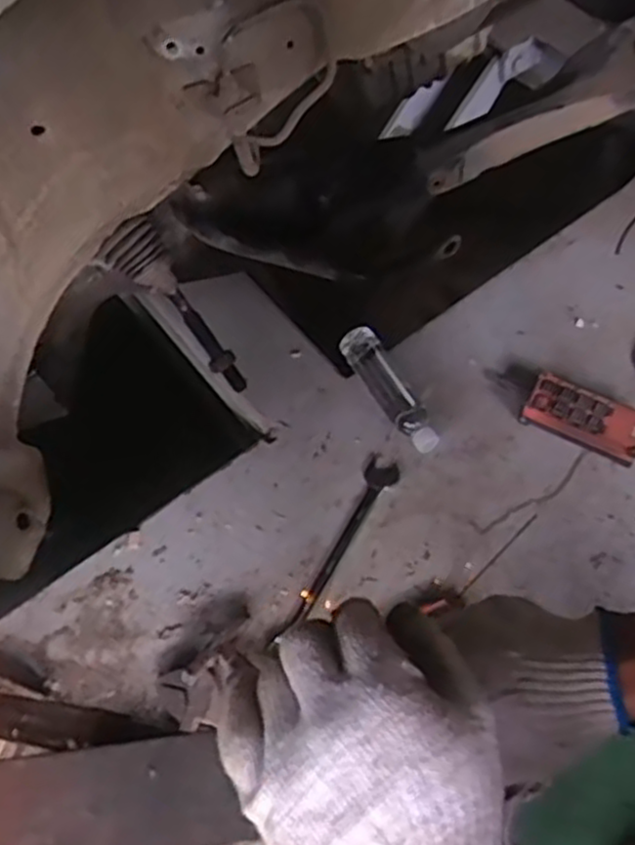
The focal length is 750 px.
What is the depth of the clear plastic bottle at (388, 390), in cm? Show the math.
Edges: (350, 331), (428, 452)
Physical span ≈ 20.6 cm
Span in the image = sqrt((428 - 350)^2 + (452 - 331)^2) = 144 px
Depth = focal length * physical span / span in the image = 750 * 20.6 / 144 = 107.3 cm
